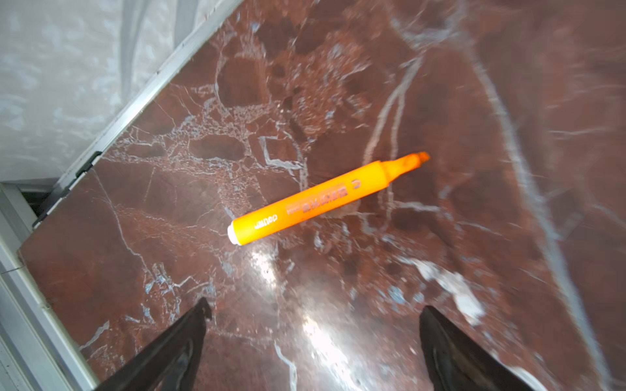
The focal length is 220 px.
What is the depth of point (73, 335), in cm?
16.4
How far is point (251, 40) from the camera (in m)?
0.14
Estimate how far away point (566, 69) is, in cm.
12.2
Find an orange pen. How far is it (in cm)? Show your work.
Position in the image: (370, 178)
Opposite edges: (323, 183), (333, 208)
Span in the image = √((333 − 323)² + (208 − 183)²) = 27 px
Actual span ≈ 1.5 cm
Distance from the camera = focal length × actual span / span in the image = 220 × 1.5 / 27 = 12.2 cm
